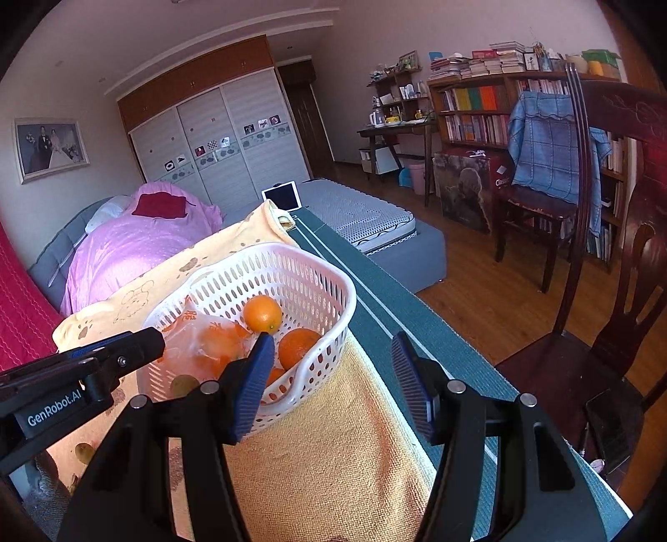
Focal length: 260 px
I'm trying to tell which is farther from the camera, pixel (403, 113) or pixel (484, 346). Pixel (403, 113).
From this vantage point, how far off is pixel (479, 314)? Measure in mm. ~1011 mm.
What's nearer the camera in this picture, pixel (371, 60) or pixel (374, 282)? Pixel (374, 282).
Could you tell me how far apart pixel (495, 97) and pixel (432, 268) really are? Measure in mm. ~1358 mm.
